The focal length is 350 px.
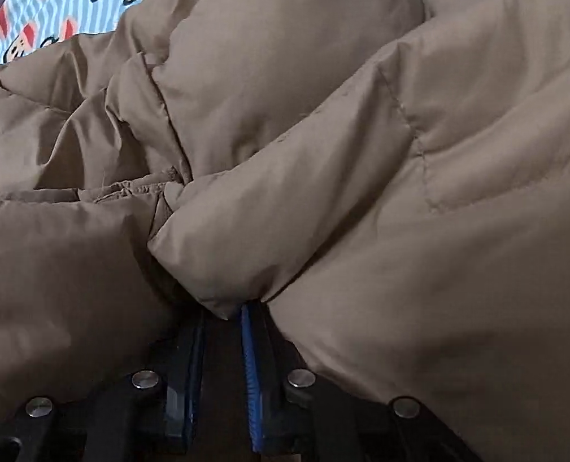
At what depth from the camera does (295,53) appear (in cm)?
9.1

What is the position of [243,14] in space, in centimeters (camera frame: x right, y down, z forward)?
(-1.0, -6.8, 9.3)

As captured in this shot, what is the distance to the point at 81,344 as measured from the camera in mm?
70

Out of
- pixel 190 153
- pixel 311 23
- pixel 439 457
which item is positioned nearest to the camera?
pixel 439 457

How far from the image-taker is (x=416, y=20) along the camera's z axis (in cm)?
8.9

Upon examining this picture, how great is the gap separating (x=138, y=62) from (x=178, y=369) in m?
0.111

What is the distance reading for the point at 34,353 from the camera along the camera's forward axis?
0.193 ft

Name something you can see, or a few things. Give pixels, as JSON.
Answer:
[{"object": "puffy jacket", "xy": [430, 179]}]

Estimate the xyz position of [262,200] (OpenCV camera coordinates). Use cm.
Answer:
(-0.5, -0.7, 8.4)

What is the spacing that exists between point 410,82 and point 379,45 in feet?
0.055

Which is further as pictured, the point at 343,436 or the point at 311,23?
the point at 311,23

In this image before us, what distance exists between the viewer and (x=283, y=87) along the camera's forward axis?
3.75 inches

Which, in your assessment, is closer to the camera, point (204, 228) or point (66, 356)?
point (66, 356)

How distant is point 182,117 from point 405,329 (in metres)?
0.096

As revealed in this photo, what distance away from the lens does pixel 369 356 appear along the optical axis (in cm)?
8.4

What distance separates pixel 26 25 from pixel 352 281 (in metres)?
0.408

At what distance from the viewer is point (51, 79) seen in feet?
0.455

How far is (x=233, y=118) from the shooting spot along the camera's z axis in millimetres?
103
